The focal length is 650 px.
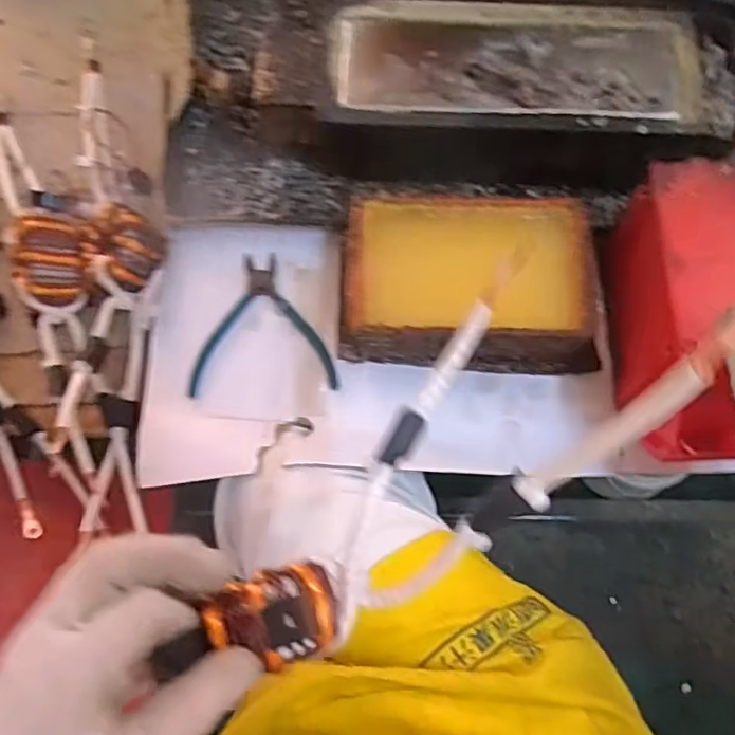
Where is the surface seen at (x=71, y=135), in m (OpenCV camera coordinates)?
(-0.299, -0.231, 0.719)

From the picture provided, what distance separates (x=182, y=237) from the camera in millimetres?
622

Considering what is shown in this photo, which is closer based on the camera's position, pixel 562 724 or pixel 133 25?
pixel 562 724

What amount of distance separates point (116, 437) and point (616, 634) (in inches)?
41.79

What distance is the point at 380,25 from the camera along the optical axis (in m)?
0.63

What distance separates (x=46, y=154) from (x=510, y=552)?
0.97 meters

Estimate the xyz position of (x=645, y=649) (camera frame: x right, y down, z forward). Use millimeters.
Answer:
(551, 559, 1185)

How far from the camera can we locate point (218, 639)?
10.65 inches

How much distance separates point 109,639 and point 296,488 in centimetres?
26.7

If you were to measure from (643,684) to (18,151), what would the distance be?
1.30 m

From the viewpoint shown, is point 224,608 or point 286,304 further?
point 286,304

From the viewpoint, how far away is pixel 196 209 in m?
0.64

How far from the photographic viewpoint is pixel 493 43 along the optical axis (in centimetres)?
61.6

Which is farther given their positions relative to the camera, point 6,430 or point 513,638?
point 6,430

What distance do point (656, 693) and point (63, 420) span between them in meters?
1.19

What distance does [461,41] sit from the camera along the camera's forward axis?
2.029ft

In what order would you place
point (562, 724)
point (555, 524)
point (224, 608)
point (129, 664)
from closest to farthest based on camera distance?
point (129, 664), point (224, 608), point (562, 724), point (555, 524)

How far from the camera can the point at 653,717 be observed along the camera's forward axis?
1.16 m

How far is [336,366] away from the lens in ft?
1.89

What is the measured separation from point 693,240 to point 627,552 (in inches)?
35.83

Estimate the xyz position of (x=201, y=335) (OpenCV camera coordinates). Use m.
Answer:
(-0.144, -0.025, 0.588)

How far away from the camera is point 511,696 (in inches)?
15.64

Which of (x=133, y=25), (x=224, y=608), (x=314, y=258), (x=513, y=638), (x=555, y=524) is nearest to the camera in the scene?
(x=224, y=608)
